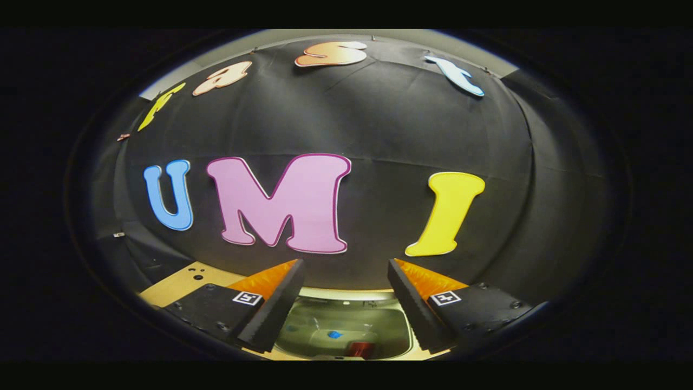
What's the depth of the black cloth wall located at column 379, row 124 in this frame? Report lengths in metres. A rough figure will do. Just the number.

0.31

For pixel column 375, row 177 and pixel column 334, row 273, which is farther from the camera?

pixel column 334, row 273

Pixel column 358, row 128 — depth? Report lengths in metres. A rough figure will do. Just the number.

0.31

What is the distance between the camera and pixel column 247, row 144? Report lengths in metres. A rough figure will do. Just the number.

0.32

The black cloth wall located at column 379, row 124 from pixel column 229, row 108, distance? Report lengths in metres. A rough figure will do. Just the number.

0.37

What's the straight distance from pixel column 247, row 144 over to pixel column 210, row 171? Report lengths in metres. A rough figure will do. Just the number.

0.14

